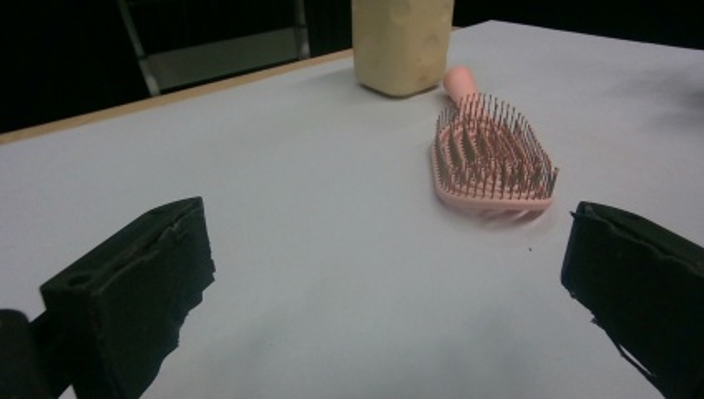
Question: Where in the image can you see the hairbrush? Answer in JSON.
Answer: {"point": [490, 158]}

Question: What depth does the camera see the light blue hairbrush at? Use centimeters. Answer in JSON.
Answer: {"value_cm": null}

